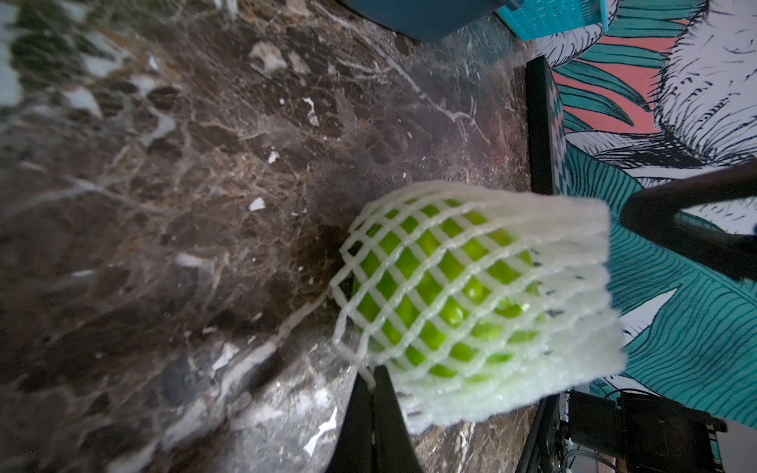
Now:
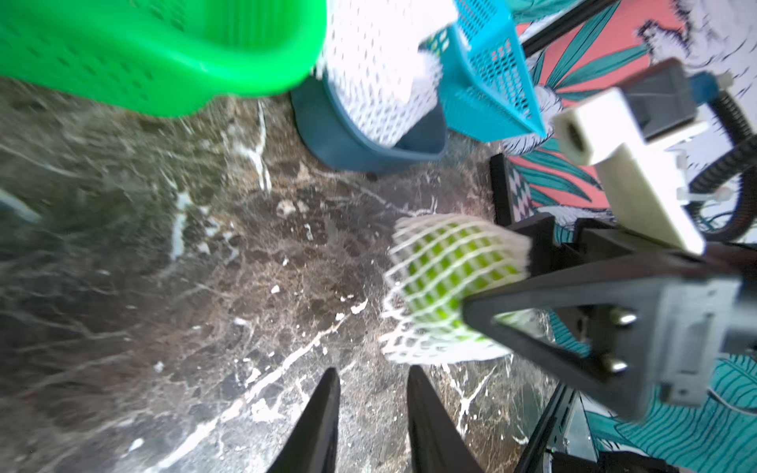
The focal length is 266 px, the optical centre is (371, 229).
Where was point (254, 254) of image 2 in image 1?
[210, 134]
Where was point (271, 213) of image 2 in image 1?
[240, 60]
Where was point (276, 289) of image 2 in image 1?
[258, 204]
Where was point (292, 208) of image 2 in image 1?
[281, 62]
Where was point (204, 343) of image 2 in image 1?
[108, 304]
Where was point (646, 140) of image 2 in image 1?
out of view
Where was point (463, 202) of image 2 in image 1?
[501, 113]
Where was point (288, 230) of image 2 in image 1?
[275, 101]
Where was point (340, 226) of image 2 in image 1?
[360, 112]
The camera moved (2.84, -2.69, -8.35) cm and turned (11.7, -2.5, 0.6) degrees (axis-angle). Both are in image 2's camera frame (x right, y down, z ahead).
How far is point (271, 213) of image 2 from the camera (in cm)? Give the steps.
Match in image 1: (240, 60)
Lens distortion: small, but non-square pixels can throw off triangulation
Estimated depth ≈ 19.9 cm
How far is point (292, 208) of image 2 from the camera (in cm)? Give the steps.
Match in image 1: (281, 62)
Lens distortion: small, but non-square pixels can throw off triangulation
Estimated depth ≈ 21.2 cm
